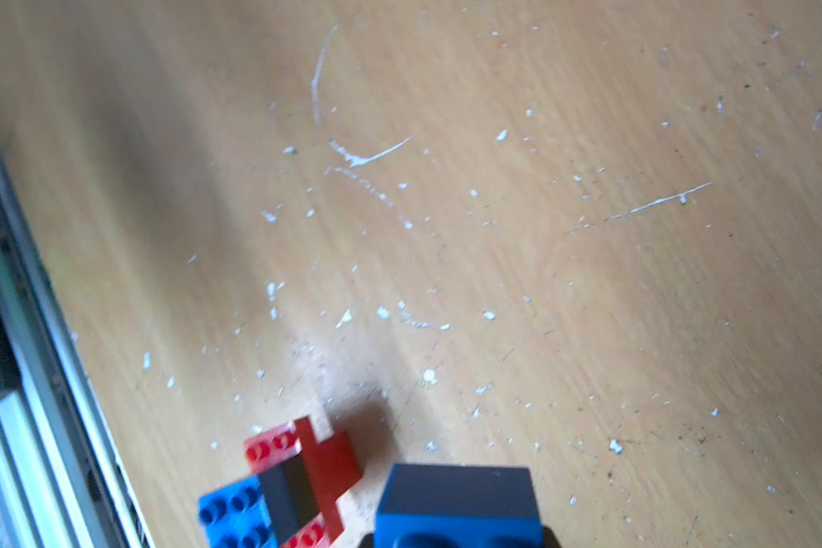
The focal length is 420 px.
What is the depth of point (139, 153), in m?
0.317
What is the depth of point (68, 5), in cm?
33.6
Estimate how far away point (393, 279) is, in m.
0.275
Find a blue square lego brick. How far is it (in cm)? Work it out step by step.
Location: (232, 511)
Opposite edges: (205, 532), (268, 514)
Size in the image = sqrt((268 - 205)**2 + (532 - 514)**2) = 66 px
Real size ~ 3.0 cm
Depth = focal length * real size / size in the image = 420 * 3.0 / 66 = 19.1 cm
